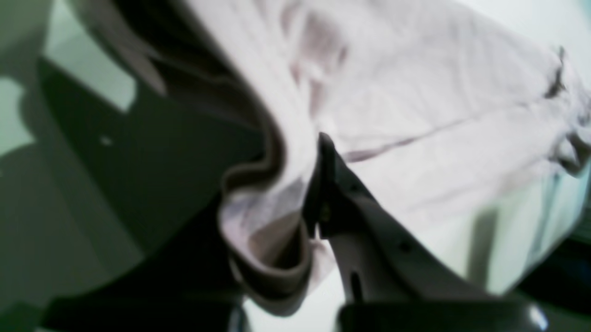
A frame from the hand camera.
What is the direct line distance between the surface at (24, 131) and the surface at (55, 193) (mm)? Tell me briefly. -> I get 23 mm.
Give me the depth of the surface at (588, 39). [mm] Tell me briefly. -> Estimated at 355 mm.
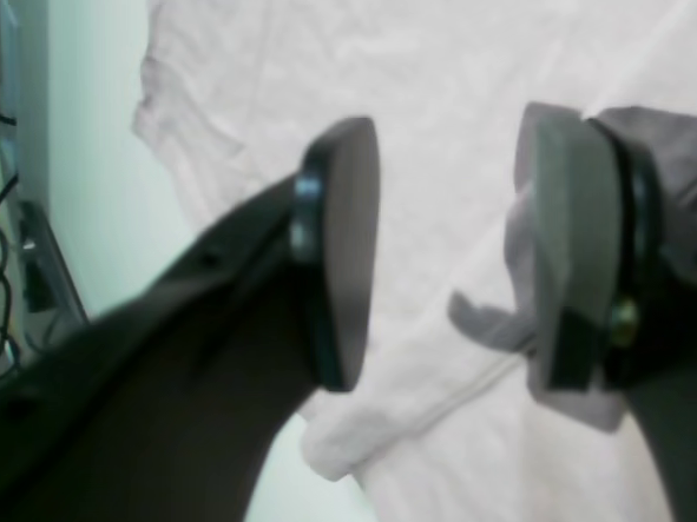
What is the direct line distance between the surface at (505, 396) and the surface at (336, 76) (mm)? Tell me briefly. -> I get 118 mm.
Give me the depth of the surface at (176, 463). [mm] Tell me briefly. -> Estimated at 77 mm.
